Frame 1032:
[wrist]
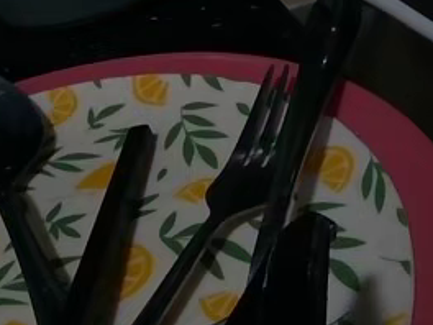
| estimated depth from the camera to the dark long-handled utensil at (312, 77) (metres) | 0.176 |
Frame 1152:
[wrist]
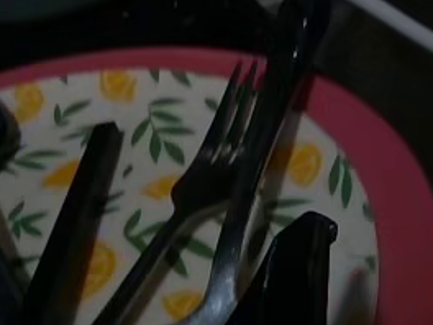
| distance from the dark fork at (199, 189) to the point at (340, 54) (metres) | 0.212 |
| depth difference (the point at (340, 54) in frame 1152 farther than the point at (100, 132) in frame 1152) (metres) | 0.155 |
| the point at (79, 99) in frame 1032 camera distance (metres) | 0.241 |
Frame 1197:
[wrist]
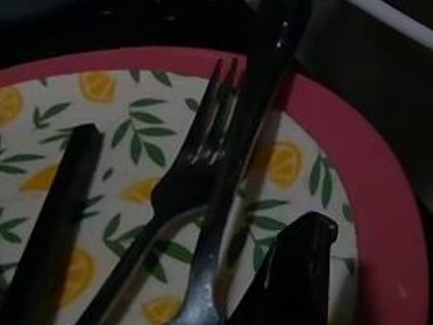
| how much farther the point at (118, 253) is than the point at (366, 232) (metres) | 0.045 |
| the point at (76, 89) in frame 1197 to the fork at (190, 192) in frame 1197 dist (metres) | 0.078 |
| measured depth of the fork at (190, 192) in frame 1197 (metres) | 0.172 |
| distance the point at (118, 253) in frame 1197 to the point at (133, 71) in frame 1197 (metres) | 0.075 |
